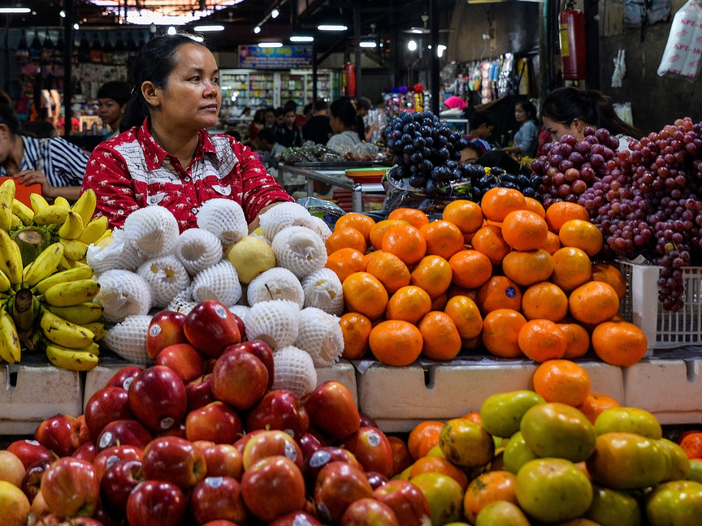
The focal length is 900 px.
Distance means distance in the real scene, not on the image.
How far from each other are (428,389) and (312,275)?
1.43ft

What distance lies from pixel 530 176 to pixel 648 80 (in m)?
8.01

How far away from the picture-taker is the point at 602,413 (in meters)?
2.02

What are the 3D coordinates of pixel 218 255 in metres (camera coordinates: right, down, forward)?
(-0.36, -0.02, 2.38)

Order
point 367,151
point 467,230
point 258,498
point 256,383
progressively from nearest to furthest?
1. point 258,498
2. point 256,383
3. point 467,230
4. point 367,151

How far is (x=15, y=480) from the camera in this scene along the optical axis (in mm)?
1916

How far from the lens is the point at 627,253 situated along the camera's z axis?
8.57 ft

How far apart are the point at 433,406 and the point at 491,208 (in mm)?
676

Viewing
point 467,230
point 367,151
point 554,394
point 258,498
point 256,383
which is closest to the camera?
point 258,498

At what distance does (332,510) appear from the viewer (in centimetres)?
165

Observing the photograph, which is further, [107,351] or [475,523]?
[107,351]

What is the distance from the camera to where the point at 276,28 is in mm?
30317

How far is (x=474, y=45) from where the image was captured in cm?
1743

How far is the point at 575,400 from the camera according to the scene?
2.30 m

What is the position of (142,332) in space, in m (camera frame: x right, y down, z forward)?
(-0.54, 0.18, 2.27)

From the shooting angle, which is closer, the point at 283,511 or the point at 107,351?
the point at 283,511

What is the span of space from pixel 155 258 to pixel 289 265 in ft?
1.19

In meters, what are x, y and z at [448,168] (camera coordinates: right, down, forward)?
(0.34, -0.33, 3.20)

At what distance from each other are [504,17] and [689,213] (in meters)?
13.8

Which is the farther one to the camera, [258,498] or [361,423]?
[361,423]

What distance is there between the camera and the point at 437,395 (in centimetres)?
241

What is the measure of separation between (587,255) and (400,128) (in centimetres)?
94

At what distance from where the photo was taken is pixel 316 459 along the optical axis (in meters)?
1.75
